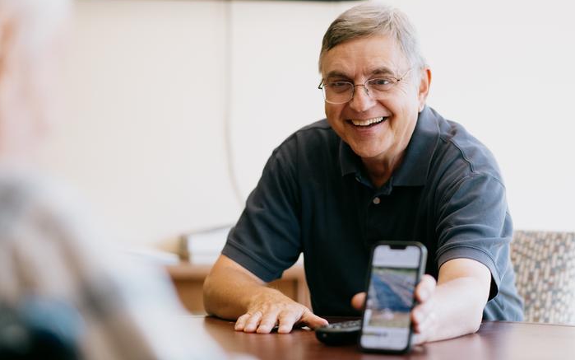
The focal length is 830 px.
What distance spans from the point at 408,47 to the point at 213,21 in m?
0.93

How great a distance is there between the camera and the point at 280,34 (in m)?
2.71

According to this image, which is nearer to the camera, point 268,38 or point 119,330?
point 119,330

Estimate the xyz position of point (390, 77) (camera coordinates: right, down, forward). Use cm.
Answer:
(24, -23, 191)

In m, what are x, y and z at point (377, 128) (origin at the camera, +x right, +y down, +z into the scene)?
(0.21, -0.12, 1.92)

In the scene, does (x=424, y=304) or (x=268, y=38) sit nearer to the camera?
(x=424, y=304)

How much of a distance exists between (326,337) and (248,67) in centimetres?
145

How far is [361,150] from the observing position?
1.93 m

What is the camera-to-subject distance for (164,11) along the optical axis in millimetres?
2647

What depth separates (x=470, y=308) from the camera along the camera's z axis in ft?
4.99

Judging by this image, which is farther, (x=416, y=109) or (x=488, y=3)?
(x=488, y=3)

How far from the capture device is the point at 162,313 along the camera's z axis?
0.66 m

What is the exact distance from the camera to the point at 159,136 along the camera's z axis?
2653 millimetres

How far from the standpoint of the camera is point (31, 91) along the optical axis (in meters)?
0.74

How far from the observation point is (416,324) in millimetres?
1326

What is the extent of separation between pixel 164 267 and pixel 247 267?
561mm

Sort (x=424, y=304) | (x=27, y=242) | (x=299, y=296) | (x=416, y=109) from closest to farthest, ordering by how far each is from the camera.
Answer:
1. (x=27, y=242)
2. (x=424, y=304)
3. (x=416, y=109)
4. (x=299, y=296)

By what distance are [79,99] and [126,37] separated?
0.25m

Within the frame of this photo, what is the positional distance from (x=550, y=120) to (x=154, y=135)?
135 centimetres

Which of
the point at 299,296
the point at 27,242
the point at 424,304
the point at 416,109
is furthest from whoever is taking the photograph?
the point at 299,296

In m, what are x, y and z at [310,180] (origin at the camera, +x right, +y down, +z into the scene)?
(0.06, 0.00, 2.02)

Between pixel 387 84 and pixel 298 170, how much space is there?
1.02ft

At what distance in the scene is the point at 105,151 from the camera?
2638mm
